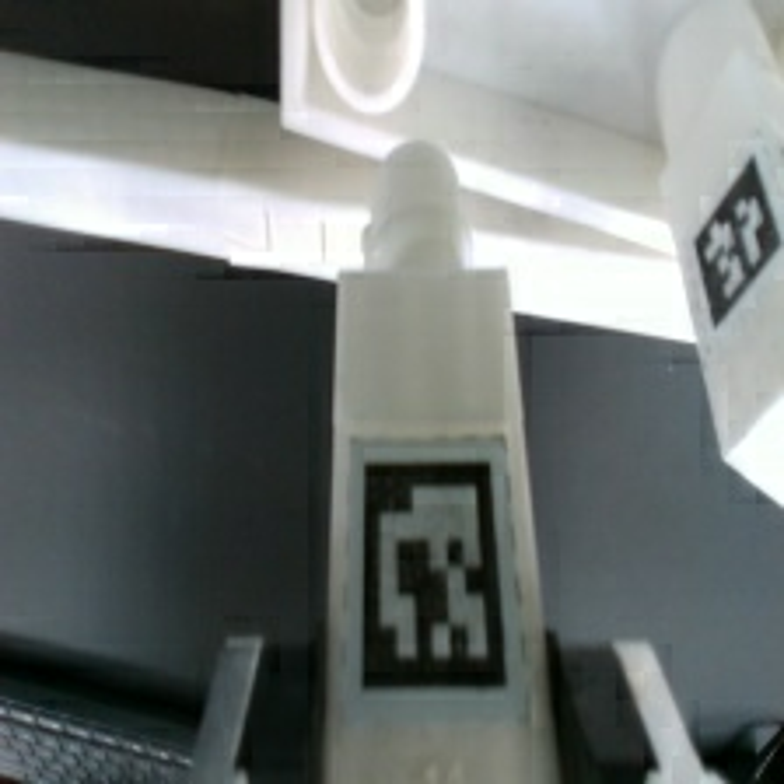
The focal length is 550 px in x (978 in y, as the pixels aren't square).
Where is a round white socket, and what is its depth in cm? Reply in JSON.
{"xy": [358, 50], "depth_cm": 17.8}
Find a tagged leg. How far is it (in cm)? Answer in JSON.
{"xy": [729, 229], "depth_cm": 16.0}
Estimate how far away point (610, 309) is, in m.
0.199
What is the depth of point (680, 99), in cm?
18.3
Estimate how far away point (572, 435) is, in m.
0.278
